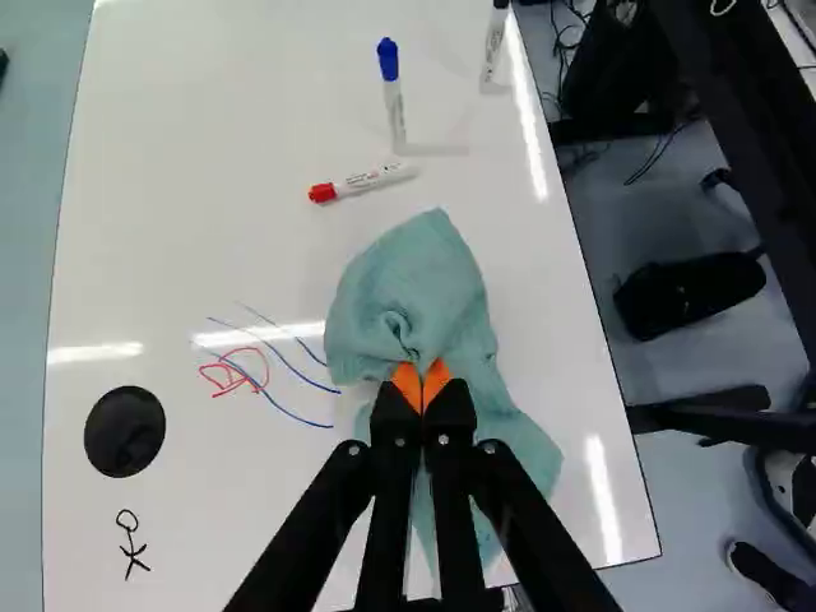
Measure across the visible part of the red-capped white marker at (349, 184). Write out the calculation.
True size ≈ 12.2 cm
Opposite edges: (309, 196), (413, 167)
Size in the image = sqrt((413 - 309)^2 + (196 - 167)^2) = 108 px
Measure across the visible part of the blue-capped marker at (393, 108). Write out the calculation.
True size ≈ 11.9 cm
Opposite edges: (386, 37), (398, 152)
Size in the image = sqrt((398 - 386)^2 + (152 - 37)^2) = 116 px
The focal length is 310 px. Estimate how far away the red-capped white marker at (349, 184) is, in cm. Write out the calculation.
Depth = focal length * true size / size in the image = 310 * 12.2 / 108 = 35.0 cm
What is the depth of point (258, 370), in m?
0.319
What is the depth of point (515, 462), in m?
0.118
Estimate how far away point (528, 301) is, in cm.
32.7
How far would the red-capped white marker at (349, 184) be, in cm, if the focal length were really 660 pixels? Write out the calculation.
Depth = focal length * true size / size in the image = 660 * 12.2 / 108 = 74.6 cm
